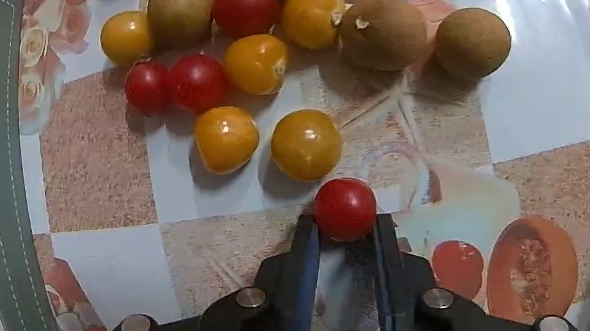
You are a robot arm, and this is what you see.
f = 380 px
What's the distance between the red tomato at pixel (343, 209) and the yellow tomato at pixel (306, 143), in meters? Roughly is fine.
0.02 m.

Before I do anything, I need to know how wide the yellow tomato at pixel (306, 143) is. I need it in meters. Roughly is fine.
0.02 m.

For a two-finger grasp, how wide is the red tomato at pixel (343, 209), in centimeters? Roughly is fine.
2 cm.

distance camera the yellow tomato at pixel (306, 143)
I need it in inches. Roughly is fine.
4 in.

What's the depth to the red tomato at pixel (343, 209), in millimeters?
112 mm.

